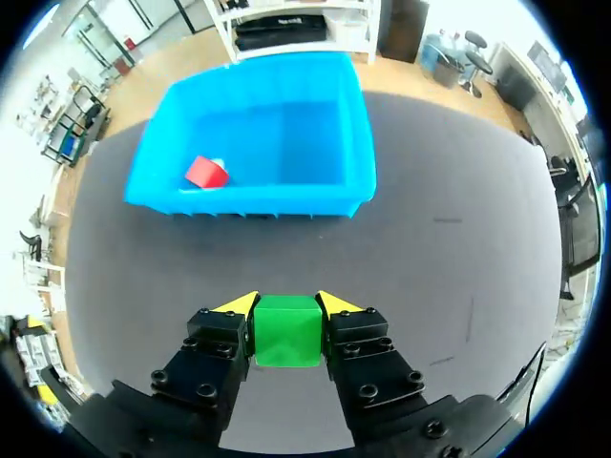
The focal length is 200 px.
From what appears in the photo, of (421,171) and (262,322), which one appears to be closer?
(262,322)

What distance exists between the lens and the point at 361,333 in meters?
0.070

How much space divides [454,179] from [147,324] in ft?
1.412

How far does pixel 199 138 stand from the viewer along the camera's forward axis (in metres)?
0.237

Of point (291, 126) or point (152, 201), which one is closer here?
point (152, 201)

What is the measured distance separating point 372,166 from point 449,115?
22.8cm

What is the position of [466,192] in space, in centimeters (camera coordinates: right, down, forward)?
(20.8, -3.7, 17.8)

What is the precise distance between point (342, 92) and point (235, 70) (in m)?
0.124

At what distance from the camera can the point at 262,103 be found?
0.228 m

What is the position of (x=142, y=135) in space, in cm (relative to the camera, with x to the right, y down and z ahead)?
(-28.5, -16.4, 27.3)

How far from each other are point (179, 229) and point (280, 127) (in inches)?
6.75

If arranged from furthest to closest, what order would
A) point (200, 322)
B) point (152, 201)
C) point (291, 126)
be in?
point (291, 126), point (152, 201), point (200, 322)

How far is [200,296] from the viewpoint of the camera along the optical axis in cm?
19.3

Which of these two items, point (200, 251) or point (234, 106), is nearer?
point (200, 251)

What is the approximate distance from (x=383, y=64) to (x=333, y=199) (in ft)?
5.681

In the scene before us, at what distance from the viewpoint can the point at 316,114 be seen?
0.725ft

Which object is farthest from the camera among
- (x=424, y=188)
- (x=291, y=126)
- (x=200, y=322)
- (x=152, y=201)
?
(x=291, y=126)

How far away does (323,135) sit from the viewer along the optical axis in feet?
0.699

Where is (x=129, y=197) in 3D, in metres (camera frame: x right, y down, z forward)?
(-0.164, -0.025, 0.150)

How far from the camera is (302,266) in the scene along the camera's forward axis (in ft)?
0.614

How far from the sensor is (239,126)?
232 mm

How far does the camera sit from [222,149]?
228 mm

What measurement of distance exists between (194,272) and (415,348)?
0.829 feet
